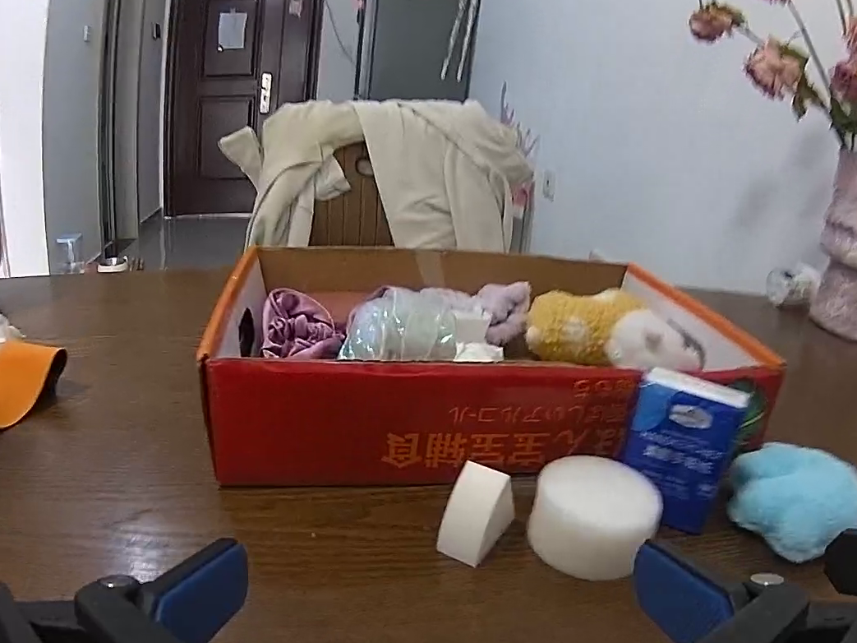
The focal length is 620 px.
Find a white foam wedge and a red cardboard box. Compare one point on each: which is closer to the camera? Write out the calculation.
White foam wedge: pixel (475, 513), depth ≈ 25.3 cm
Red cardboard box: pixel (413, 425), depth ≈ 28.6 cm
Depths: 25.3 < 28.6
Answer: white foam wedge
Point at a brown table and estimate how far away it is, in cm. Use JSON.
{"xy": [76, 495], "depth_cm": 26.5}
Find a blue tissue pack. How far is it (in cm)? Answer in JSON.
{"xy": [684, 450], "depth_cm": 27.4}
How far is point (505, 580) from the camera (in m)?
0.25
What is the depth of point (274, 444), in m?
0.28
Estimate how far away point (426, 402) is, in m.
0.28
